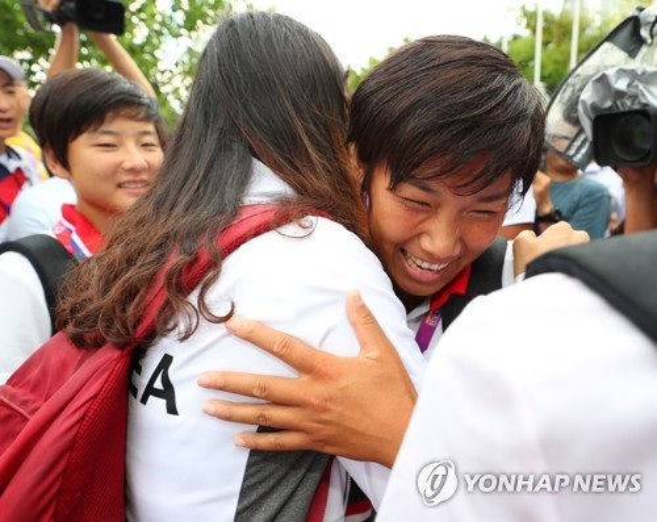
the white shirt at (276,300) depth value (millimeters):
1157
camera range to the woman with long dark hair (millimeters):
1160
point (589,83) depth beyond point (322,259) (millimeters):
515
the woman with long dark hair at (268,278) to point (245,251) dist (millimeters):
44
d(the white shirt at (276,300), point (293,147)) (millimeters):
222
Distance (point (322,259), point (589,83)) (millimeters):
709
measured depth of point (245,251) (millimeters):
1180
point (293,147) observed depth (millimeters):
1294
